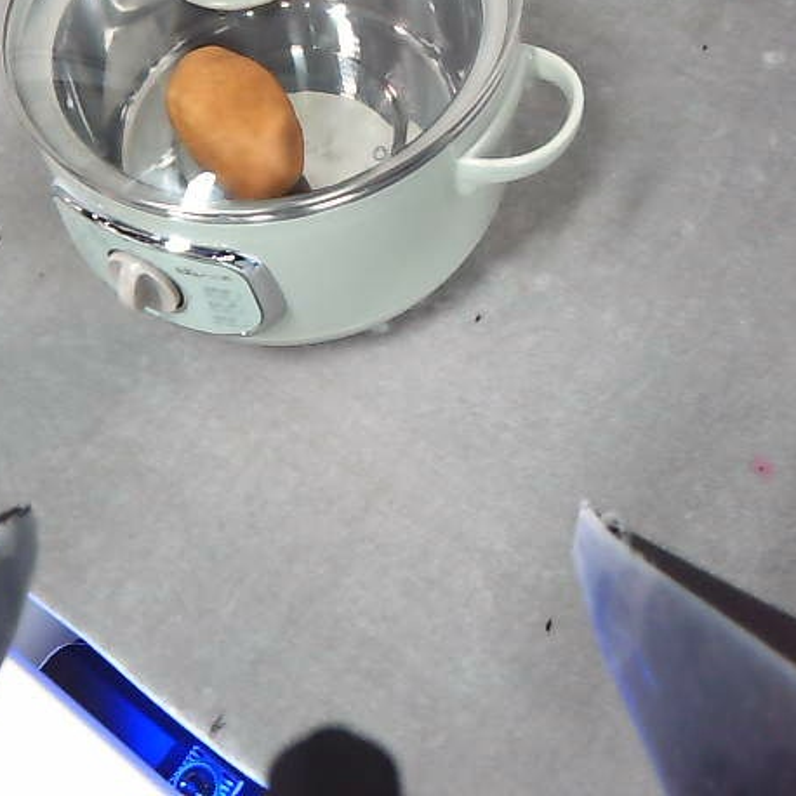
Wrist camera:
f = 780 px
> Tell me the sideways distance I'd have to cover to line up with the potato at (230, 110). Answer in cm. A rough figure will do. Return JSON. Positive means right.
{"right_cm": -4}
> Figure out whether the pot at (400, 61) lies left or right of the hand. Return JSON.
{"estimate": "right"}
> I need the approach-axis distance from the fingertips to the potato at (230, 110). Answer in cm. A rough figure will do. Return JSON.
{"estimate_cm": 28}
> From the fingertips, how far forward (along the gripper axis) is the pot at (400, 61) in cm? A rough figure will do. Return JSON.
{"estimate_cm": 38}
